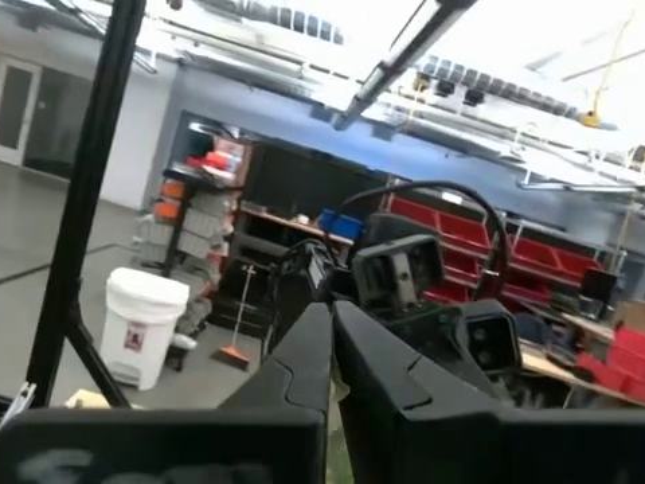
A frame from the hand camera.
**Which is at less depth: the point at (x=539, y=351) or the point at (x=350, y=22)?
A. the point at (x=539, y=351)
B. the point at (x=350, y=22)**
A

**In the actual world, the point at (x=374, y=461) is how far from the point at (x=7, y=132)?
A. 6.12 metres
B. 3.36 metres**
A

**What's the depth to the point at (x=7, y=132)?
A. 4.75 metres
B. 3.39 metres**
A

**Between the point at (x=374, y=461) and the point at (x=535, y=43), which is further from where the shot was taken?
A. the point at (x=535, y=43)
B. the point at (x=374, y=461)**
A

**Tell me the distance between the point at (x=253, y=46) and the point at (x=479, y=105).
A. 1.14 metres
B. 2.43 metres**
B

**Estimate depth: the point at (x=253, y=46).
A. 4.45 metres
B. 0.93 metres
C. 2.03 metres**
A

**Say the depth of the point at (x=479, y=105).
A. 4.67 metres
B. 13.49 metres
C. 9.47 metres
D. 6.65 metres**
A

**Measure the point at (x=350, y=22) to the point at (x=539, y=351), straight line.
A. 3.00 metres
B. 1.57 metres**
A

